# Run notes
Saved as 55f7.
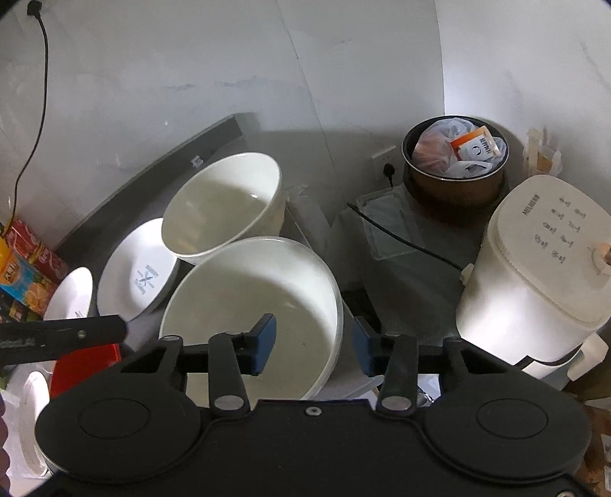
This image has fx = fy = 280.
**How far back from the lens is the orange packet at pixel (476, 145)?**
46.4 centimetres

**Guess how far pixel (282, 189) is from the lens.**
26.9 centimetres

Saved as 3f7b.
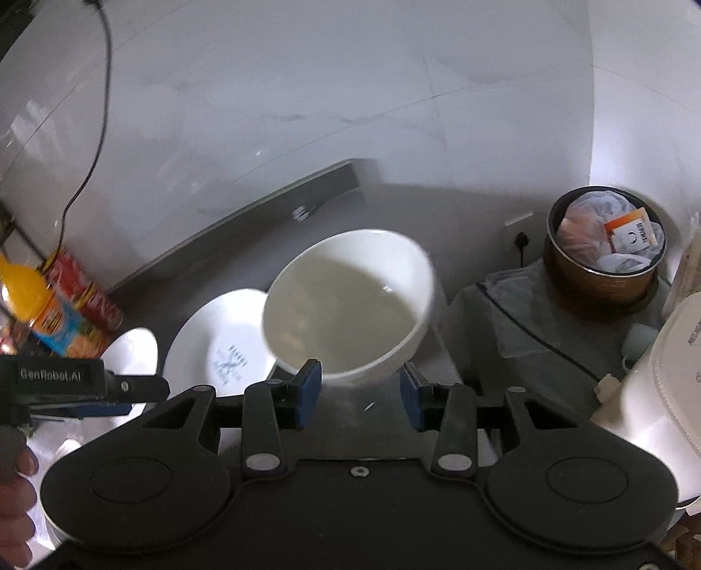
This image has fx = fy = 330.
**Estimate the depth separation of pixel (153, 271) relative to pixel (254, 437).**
43.7 centimetres

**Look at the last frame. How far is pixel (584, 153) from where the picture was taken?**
56.6 centimetres

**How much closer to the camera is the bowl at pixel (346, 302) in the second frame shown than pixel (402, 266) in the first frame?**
20.3 centimetres

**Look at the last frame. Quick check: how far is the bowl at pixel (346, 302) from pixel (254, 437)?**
26.8 centimetres

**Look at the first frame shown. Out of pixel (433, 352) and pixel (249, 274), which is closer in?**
Pixel (433, 352)

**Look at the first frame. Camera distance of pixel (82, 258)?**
47.3 centimetres

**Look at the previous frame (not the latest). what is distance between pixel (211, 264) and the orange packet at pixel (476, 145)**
51.8 centimetres

